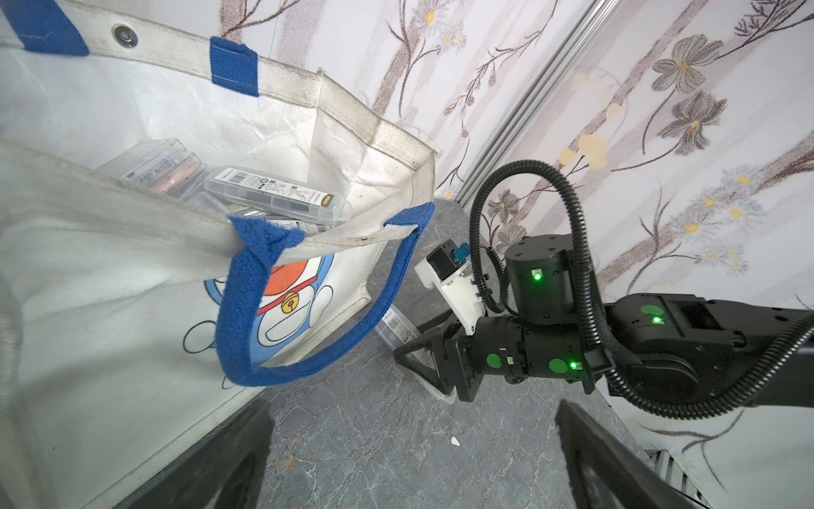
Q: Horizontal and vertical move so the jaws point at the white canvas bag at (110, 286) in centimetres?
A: You'd go 12.5 cm left and 2.3 cm up.
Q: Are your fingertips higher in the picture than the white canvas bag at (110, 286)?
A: No.
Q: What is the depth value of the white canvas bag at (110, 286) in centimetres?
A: Depth: 11.7 cm.
